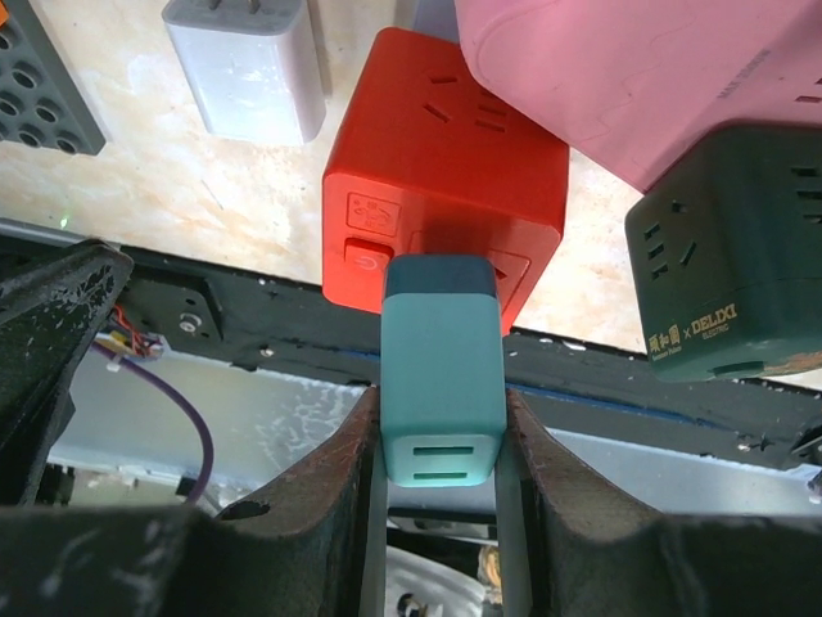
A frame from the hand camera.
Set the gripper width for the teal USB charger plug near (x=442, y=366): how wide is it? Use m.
0.025 m
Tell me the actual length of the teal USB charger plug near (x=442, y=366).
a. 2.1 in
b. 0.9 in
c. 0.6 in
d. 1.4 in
a. 2.1 in
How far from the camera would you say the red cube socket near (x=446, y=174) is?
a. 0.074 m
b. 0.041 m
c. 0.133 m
c. 0.133 m
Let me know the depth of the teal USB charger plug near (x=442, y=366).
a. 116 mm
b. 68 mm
a. 116 mm
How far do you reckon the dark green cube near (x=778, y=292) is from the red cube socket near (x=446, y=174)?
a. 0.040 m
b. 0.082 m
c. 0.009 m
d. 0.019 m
b. 0.082 m
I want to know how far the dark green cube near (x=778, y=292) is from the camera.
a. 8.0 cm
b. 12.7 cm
b. 12.7 cm
